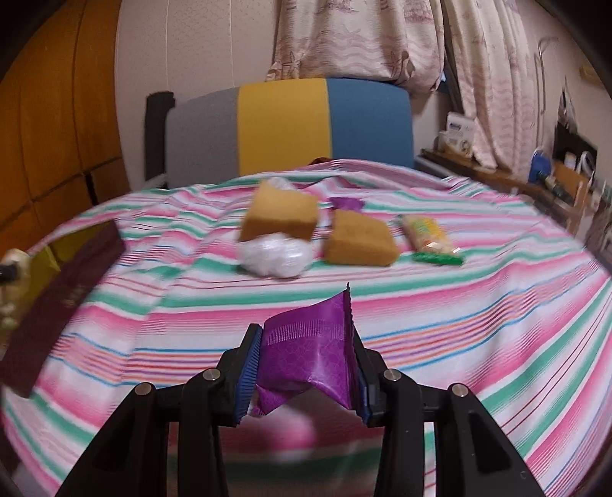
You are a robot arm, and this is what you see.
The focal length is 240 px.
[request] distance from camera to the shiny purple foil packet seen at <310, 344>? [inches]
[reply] 3.7 in
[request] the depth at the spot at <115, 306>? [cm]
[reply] 17.4 cm
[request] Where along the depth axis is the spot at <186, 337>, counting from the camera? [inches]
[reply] 6.1 in
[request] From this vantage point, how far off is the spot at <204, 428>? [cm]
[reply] 5.1 cm
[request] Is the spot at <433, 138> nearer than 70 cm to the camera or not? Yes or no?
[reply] No
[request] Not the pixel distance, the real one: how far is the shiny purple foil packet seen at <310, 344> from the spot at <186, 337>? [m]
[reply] 0.109 m
